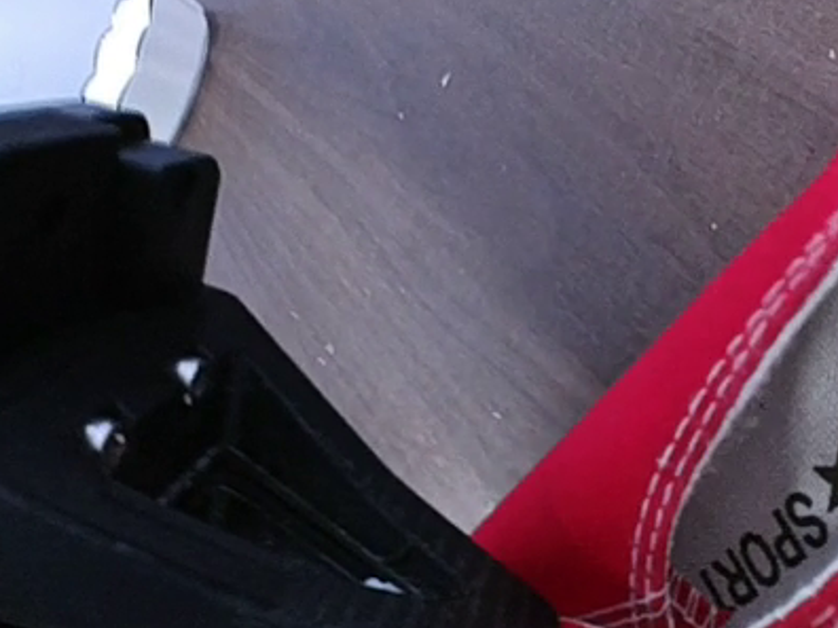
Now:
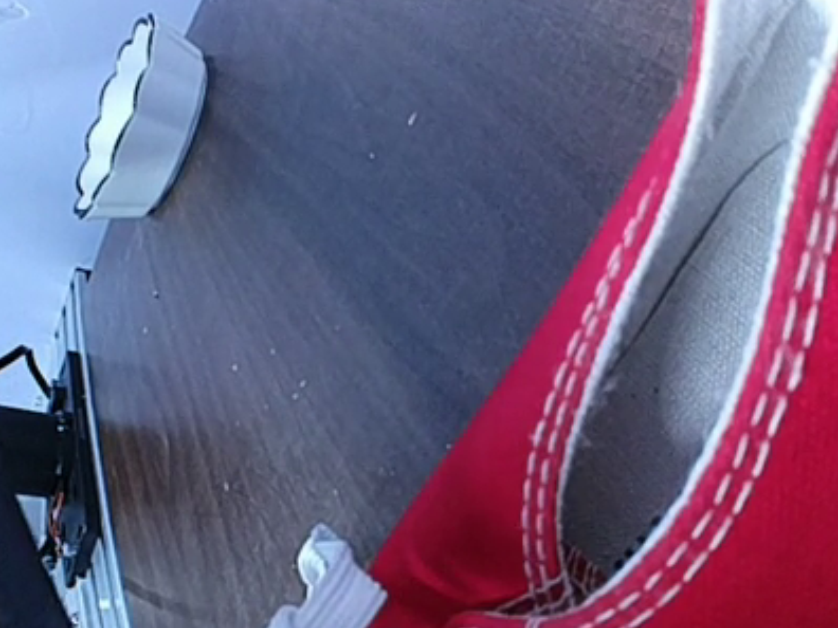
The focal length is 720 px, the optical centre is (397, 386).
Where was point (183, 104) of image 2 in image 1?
[185, 60]
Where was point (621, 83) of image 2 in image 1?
[676, 53]
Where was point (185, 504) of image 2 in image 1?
hidden
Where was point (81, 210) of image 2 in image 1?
hidden
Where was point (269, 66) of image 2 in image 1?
[280, 22]
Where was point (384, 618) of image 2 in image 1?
hidden
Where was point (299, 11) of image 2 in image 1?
out of view
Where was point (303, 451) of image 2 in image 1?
hidden
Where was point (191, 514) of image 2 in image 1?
hidden
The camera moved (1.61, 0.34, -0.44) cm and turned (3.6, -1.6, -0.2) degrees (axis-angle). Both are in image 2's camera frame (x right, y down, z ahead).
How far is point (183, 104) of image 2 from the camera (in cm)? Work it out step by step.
In image 1: (185, 60)
Lens distortion: too large to triangulate
Estimated depth ≈ 38.8 cm
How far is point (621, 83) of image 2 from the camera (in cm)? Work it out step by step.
In image 1: (676, 53)
Lens distortion: too large to triangulate
Estimated depth ≈ 14.9 cm
